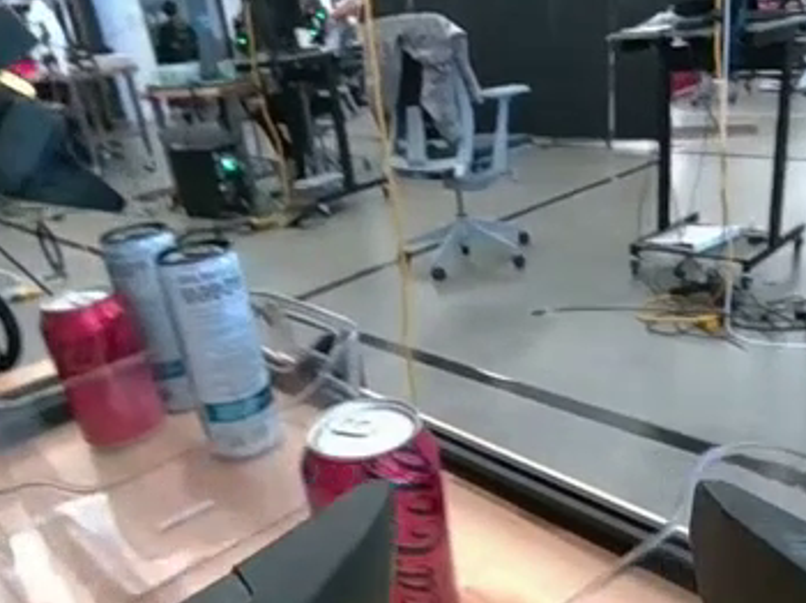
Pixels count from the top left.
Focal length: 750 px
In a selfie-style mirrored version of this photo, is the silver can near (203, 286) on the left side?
No.

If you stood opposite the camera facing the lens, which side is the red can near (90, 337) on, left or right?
Right.

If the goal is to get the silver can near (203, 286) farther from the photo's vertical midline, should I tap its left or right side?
Right.

